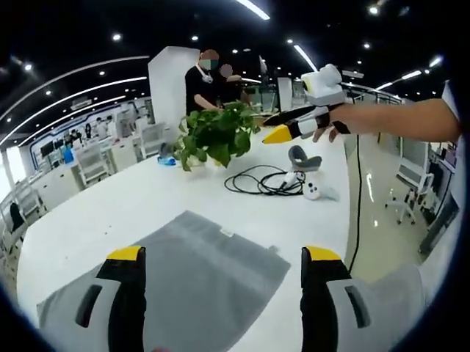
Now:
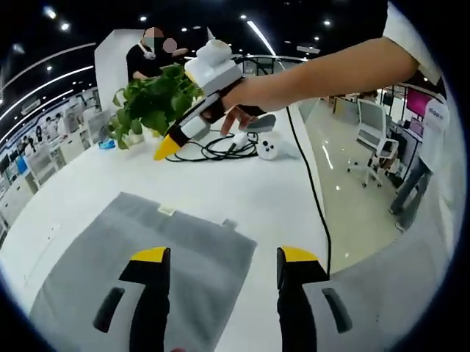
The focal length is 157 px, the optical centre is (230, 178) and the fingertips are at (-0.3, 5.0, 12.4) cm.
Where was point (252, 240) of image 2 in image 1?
[288, 262]
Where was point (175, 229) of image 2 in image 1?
[233, 247]
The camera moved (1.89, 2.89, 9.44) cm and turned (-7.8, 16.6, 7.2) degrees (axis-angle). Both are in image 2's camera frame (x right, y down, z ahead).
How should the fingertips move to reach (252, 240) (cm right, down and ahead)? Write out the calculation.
Same point in image 1: (288, 262)
Lens distortion: too large to triangulate
Depth ~ 23.1 cm
Right of the camera ~ 3.5 cm
Down from the camera ~ 9.7 cm
Offset = (right, down, depth) - fingertips = (3.5, 9.7, 23.1) - (-0.3, 5.0, 12.4) = (3.8, 4.7, 10.7) cm
Is that point where the fingertips would close? no
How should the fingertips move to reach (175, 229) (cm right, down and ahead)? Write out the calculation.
Same point in image 1: (233, 247)
Lens distortion: too large to triangulate
Depth ~ 25.2 cm
Right of the camera ~ -9.5 cm
Down from the camera ~ 8.8 cm
Offset = (right, down, depth) - fingertips = (-9.5, 8.8, 25.2) - (-0.3, 5.0, 12.4) = (-9.2, 3.8, 12.8) cm
Is that point where the fingertips would close? no
